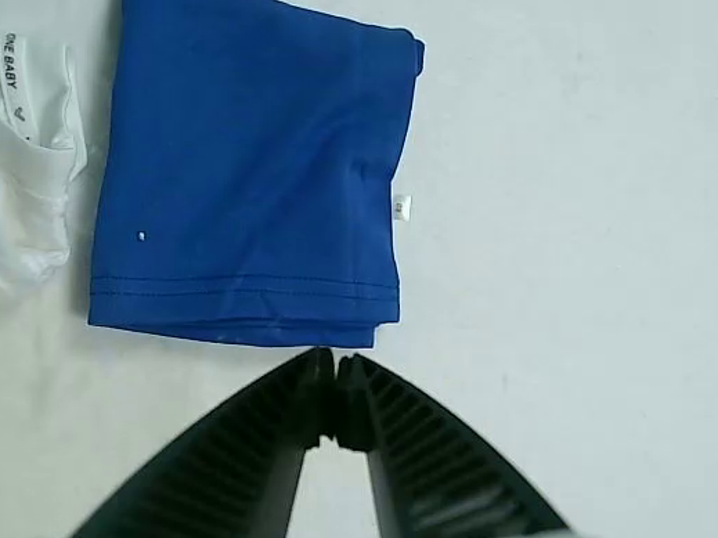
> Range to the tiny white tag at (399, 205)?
0.337 m
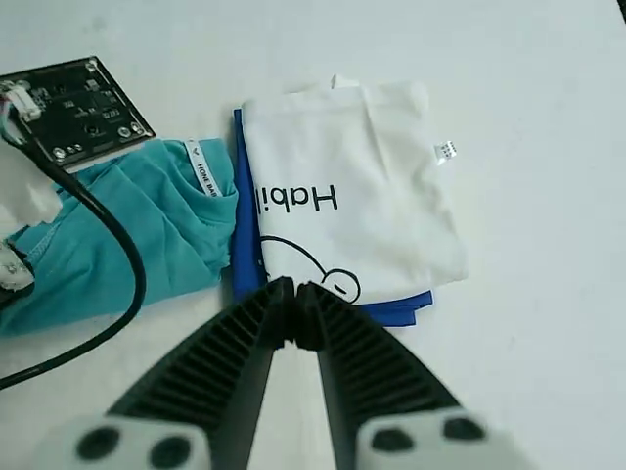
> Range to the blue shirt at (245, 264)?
0.303 m
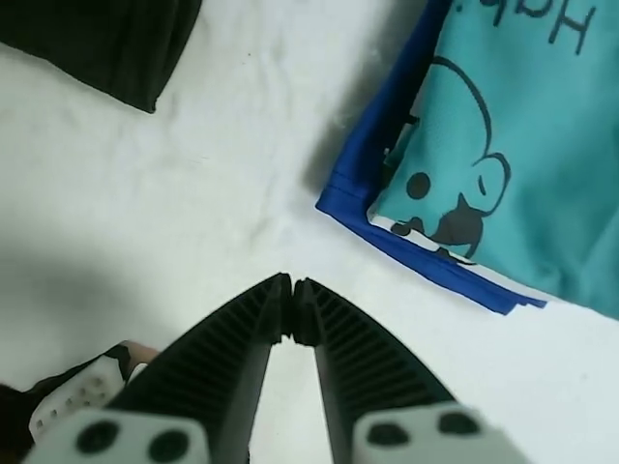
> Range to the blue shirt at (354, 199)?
0.212 m
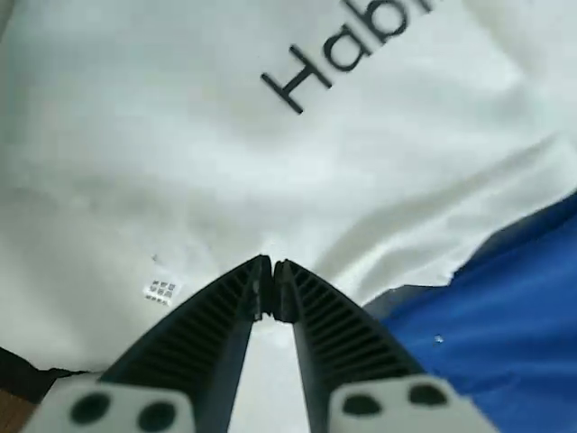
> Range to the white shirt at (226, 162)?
0.173 m
